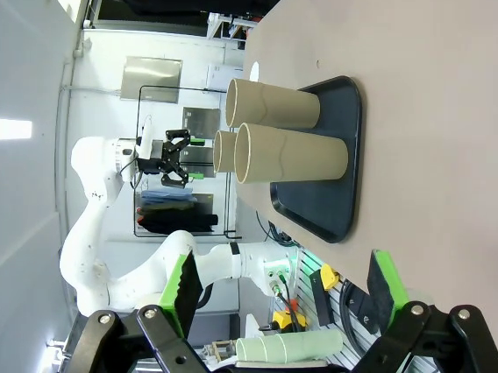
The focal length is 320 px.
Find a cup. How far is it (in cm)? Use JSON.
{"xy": [259, 103], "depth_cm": 51.1}
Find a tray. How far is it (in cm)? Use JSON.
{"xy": [321, 206], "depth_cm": 54.8}
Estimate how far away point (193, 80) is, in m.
4.120
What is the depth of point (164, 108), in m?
4.026
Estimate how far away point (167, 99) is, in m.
4.038
